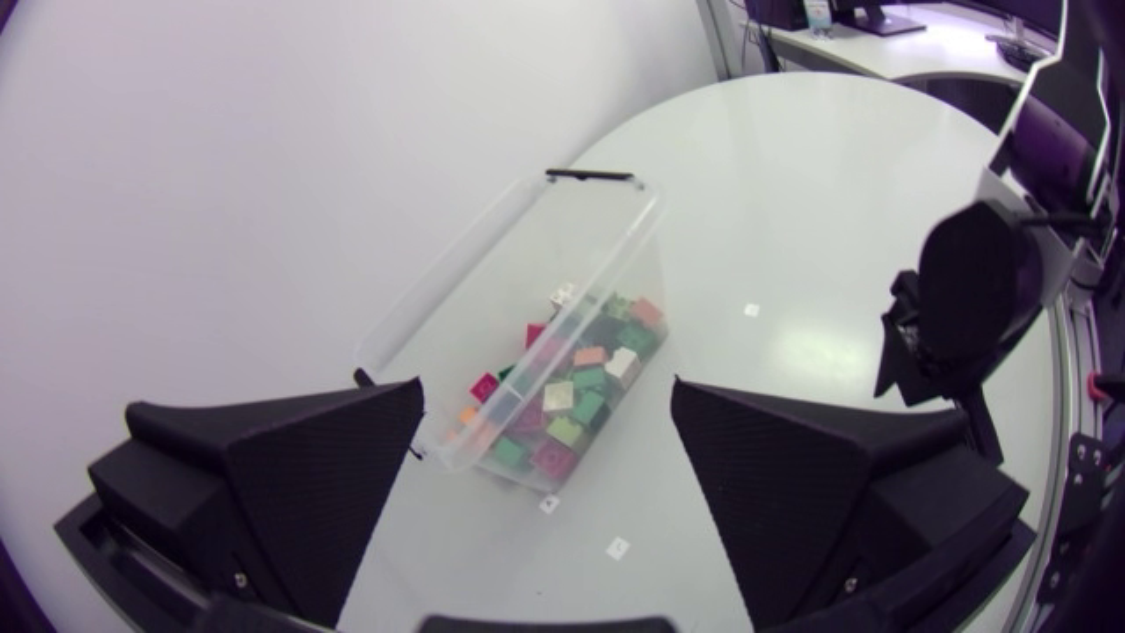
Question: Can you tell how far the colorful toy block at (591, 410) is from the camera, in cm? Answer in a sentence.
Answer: It's roughly 34.8 centimetres from the lens.

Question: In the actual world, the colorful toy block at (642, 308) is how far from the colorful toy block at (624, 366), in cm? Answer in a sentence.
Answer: My estimate is 5.8 centimetres.

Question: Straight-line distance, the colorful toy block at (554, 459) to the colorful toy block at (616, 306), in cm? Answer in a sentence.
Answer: My estimate is 14.5 centimetres.

